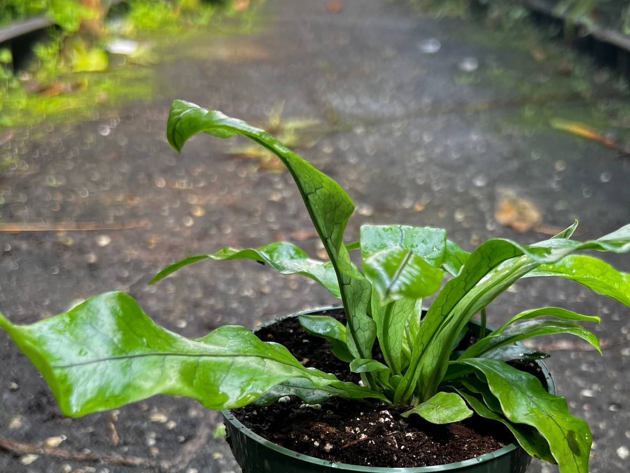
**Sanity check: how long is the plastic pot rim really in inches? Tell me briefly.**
Probably 5.6 inches.

